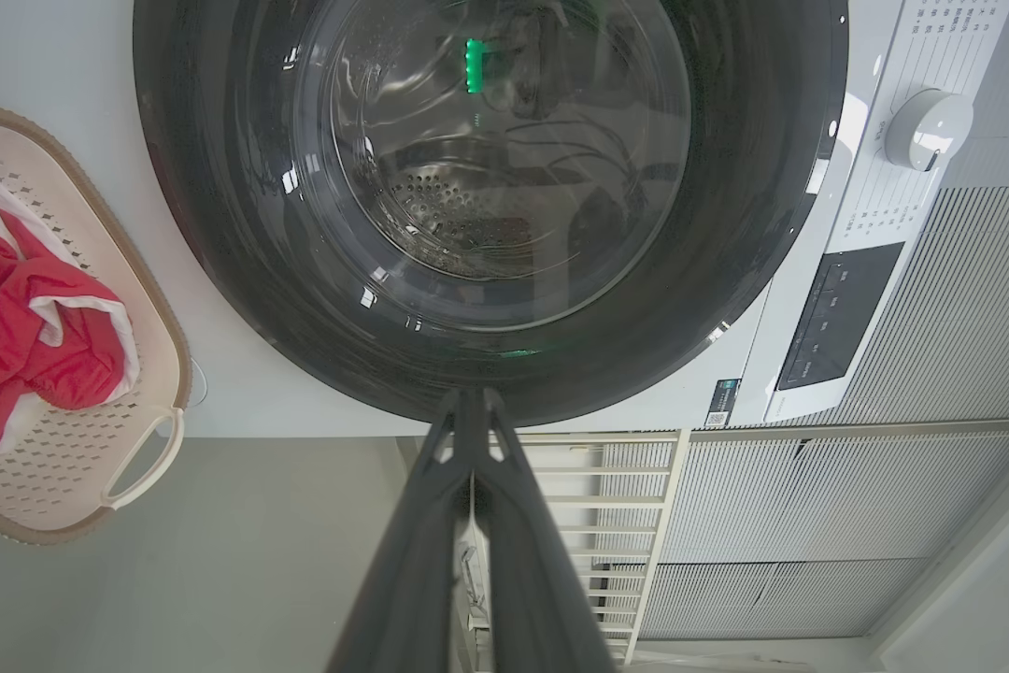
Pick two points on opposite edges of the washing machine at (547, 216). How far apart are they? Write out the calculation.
Real size ≈ 61.2 cm
Edges: (174, 216), (924, 216)
Size in pixels = 924 − 174 = 750 px
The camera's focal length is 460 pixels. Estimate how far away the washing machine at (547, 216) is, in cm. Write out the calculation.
Depth = focal length × real size / size in pixels = 460 × 61.2 / 750 = 37.5 cm
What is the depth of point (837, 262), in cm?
38.2
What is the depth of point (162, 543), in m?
0.579
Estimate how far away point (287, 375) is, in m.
0.475
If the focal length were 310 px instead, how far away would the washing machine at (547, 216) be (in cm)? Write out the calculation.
Depth = focal length × real size / size in pixels = 310 × 61.2 / 750 = 25.3 cm
